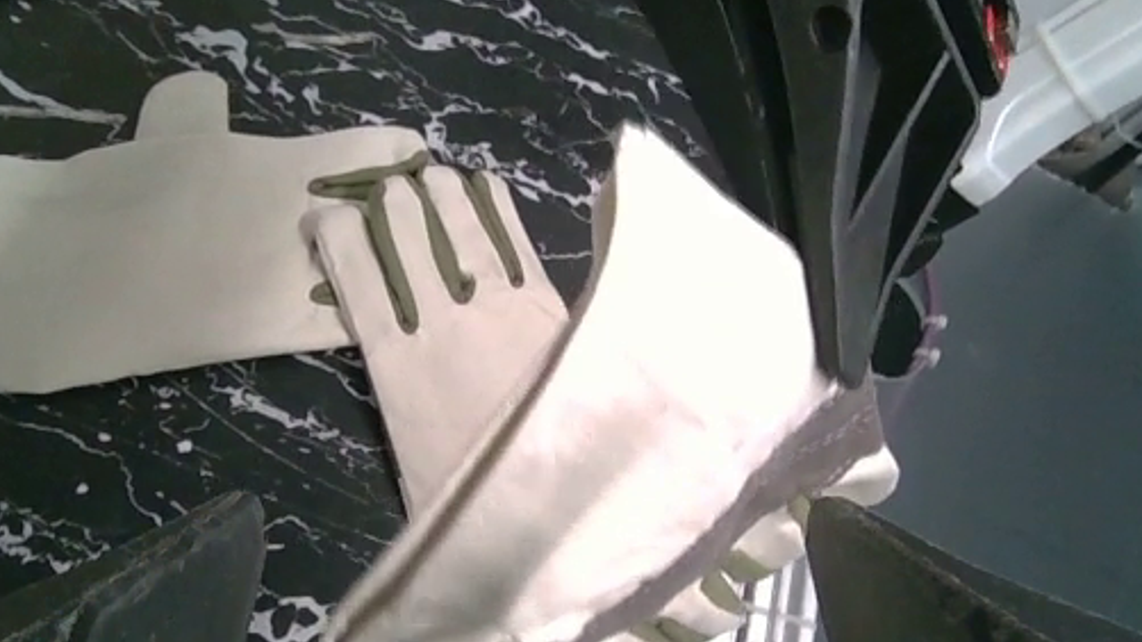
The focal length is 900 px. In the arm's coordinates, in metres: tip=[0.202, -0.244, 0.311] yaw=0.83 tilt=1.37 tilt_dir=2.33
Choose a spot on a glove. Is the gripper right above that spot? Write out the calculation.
Glove: pixel (153, 253)
Going straight down, the gripper lands at: (508, 541)
Offset right in the image ~ -0.114 m
Offset up in the image ~ 0.225 m
Image right, in the arm's axes = (cos(yaw), sin(yaw)) = (cos(0.83), sin(0.83)) = (0.675, 0.738)
Image up, in the arm's axes = (-sin(yaw), cos(yaw)) = (-0.738, 0.675)
Move = offset right * image right + offset up * image up = -0.114 * (0.675, 0.738) + 0.225 * (-0.738, 0.675) = (-0.243, 0.068) m
Goal = tip + move = (0.202, -0.244) + (-0.243, 0.068) = (-0.041, -0.176) m
Distance to move = sqrt((-0.243)**2 + 0.068**2) = 0.252 m
Lined up (within 0.02 m)? 0.252 >= 0.02, so no
